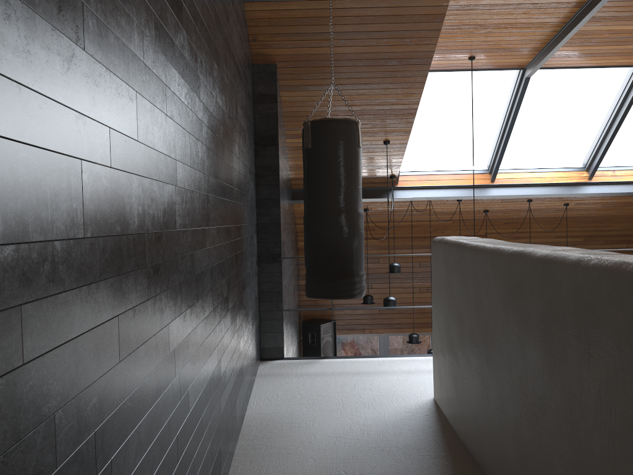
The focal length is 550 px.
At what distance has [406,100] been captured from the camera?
17.8 ft

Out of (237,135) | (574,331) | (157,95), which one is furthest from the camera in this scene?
(237,135)

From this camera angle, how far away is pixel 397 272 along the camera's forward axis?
22.9ft

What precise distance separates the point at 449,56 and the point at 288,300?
3.07 m

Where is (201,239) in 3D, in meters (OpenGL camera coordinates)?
(-0.45, -0.01, -2.13)

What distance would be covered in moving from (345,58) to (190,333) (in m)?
3.55

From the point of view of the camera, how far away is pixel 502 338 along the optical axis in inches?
90.6

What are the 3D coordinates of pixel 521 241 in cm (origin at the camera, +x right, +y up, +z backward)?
(350, -9, -936)

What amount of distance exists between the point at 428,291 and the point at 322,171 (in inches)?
246

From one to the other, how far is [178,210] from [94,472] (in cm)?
90

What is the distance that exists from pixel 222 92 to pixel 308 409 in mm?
2071

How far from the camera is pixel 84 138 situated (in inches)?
38.9

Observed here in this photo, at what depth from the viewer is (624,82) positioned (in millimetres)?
6407

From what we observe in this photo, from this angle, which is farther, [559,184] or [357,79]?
[559,184]

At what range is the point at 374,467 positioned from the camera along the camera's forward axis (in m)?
2.73

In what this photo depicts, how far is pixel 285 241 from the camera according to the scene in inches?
216

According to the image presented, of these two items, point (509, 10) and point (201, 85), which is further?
point (509, 10)

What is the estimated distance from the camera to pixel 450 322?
322cm

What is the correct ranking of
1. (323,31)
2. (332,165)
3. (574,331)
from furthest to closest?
(323,31) → (332,165) → (574,331)

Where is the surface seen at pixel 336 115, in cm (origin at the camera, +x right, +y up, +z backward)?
(21, 124, -566)

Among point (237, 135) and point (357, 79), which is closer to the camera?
point (237, 135)

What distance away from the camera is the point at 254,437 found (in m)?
3.15

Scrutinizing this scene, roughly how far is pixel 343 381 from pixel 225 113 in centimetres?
228
